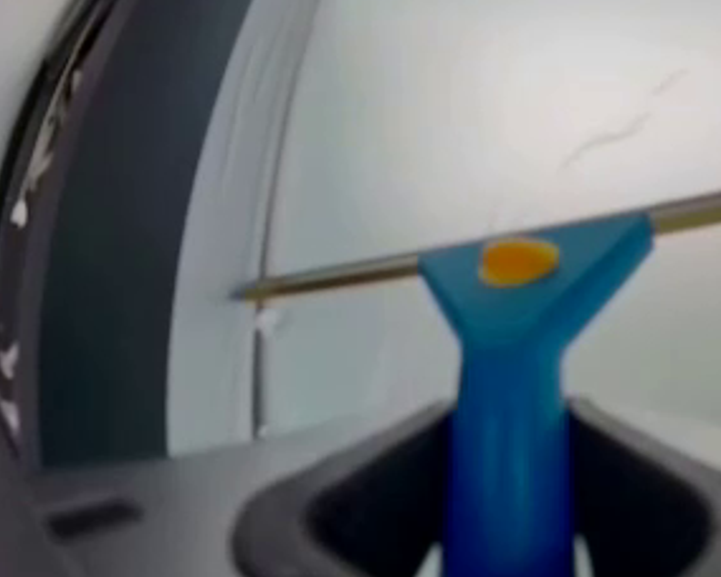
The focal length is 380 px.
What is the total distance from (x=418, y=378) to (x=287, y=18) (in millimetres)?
271

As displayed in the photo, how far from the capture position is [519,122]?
154mm

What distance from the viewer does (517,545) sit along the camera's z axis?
0.251ft

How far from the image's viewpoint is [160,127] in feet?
0.665

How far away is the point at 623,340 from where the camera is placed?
4.73 inches

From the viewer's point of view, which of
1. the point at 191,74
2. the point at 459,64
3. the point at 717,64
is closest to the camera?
the point at 717,64

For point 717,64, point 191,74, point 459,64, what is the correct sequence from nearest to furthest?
point 717,64, point 459,64, point 191,74

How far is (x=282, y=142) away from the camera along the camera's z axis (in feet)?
0.860

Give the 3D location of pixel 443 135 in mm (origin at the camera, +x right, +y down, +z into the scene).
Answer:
(39, -77, 180)

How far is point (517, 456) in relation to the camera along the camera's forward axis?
87 mm

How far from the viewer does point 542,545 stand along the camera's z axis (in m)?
0.075

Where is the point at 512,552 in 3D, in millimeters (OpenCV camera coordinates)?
(29, 62, 76)

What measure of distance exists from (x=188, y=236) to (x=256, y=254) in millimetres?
45

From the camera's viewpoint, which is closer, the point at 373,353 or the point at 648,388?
the point at 648,388

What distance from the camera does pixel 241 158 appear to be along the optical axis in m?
0.244

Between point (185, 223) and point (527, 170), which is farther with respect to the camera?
point (185, 223)

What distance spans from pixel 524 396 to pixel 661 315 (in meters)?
0.071

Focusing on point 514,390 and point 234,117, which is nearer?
point 514,390

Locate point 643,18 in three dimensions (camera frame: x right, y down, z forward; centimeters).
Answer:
(12.5, -12.8, 11.5)

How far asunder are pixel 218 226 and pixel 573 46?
0.221m

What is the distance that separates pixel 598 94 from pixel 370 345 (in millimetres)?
163

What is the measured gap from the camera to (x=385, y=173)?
20.1 centimetres

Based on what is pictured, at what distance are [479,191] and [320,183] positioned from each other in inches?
4.16
